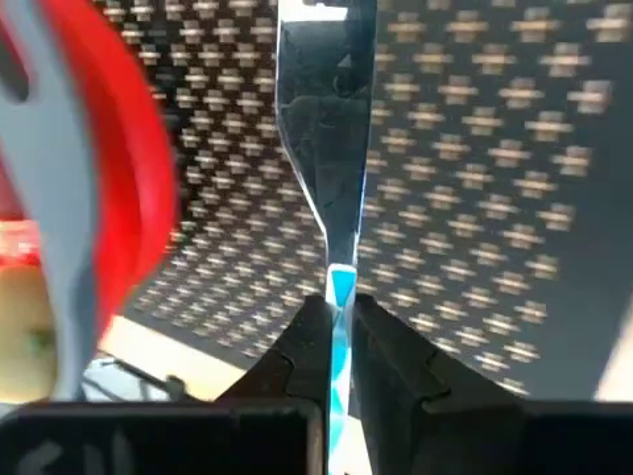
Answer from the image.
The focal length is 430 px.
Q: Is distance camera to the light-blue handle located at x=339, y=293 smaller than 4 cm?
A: no
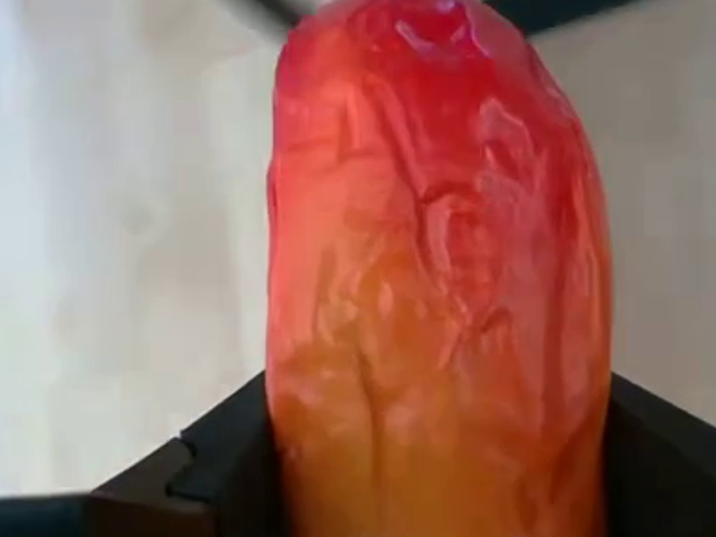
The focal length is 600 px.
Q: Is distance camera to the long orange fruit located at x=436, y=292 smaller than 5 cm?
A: no
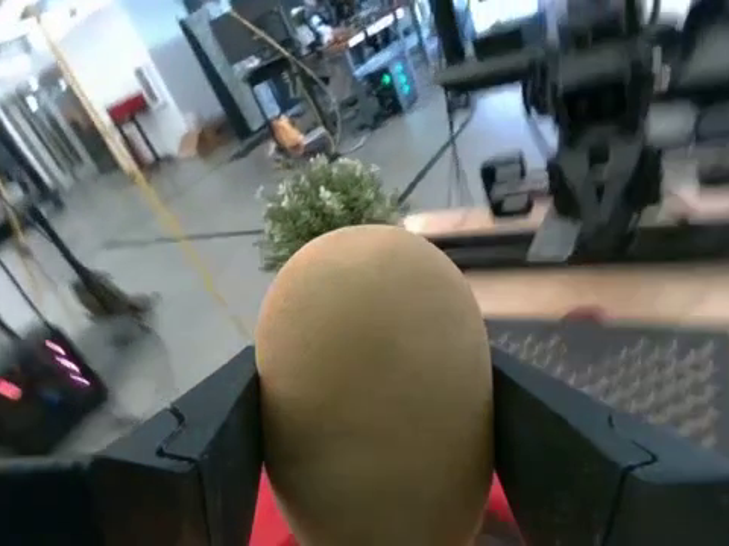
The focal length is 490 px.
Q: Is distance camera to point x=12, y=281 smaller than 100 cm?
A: no
